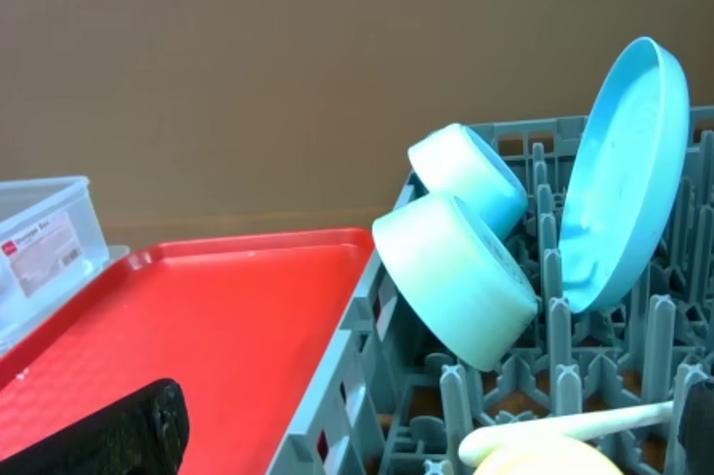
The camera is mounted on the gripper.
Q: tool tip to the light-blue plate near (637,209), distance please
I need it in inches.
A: About 8.6in straight-line.
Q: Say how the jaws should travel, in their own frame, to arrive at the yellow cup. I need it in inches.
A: 1.4in to the right, 2.9in down and 1.8in forward in the hand's frame.
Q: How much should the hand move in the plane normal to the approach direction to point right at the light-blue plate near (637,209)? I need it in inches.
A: To center the light-blue plate near (637,209) on the tool axis, the gripper moves 4.2in to the right and 1.6in down.
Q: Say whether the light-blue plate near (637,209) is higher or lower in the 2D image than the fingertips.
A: In the 2D image, the light-blue plate near (637,209) appears higher than the fingertips.
